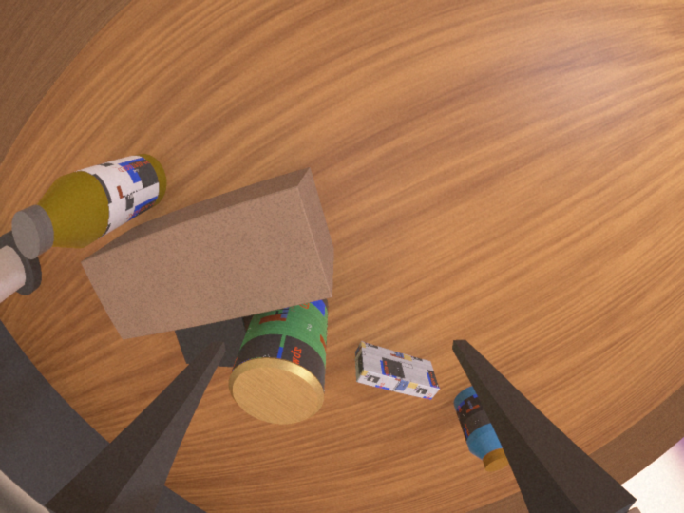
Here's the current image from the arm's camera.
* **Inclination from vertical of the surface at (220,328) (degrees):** 90
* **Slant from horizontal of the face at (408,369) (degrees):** 90
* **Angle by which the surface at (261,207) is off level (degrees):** 0
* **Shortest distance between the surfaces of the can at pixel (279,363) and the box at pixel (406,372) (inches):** 1.8
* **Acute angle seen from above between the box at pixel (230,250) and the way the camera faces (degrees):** 76
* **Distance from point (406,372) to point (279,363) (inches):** 6.5
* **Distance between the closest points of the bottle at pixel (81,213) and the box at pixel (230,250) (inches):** 0.4
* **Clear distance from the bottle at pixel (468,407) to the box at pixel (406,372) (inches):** 2.8
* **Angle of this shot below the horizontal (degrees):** 67
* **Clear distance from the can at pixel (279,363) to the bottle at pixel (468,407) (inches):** 8.1
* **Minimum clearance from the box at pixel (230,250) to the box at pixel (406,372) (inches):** 4.2
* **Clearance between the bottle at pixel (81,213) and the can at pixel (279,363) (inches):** 5.1
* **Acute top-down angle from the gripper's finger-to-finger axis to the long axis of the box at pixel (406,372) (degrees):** 22
